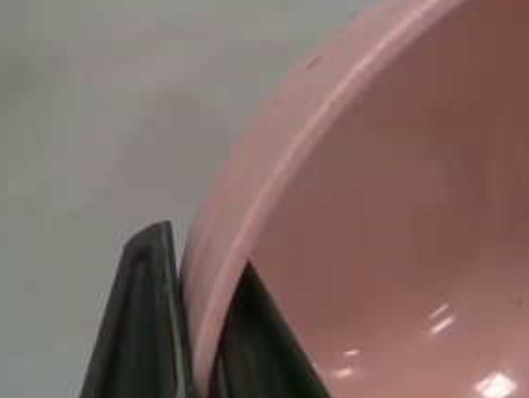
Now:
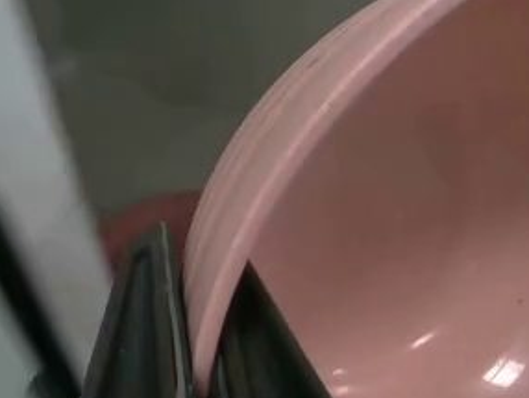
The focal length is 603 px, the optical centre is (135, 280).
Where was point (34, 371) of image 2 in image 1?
hidden
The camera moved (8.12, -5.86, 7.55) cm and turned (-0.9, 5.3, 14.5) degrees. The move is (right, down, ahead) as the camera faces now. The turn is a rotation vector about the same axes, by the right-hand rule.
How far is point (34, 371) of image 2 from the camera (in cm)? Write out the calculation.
In image 1: hidden, so can't triangulate
Estimated depth: about 22.9 cm
